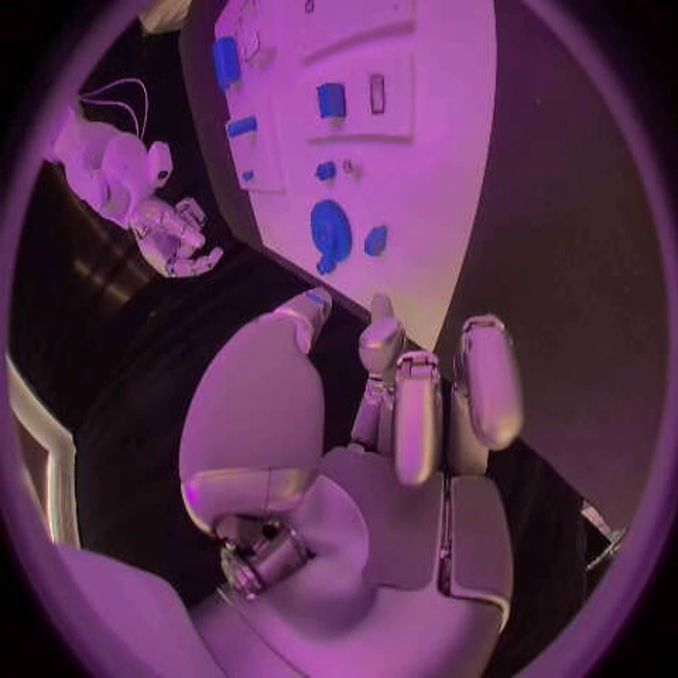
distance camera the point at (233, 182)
33.3 centimeters
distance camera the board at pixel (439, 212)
12.6 centimeters
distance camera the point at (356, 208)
17.9 centimeters
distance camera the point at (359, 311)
26.6 centimeters
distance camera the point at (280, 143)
18.1 centimeters
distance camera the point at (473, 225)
11.2 centimeters
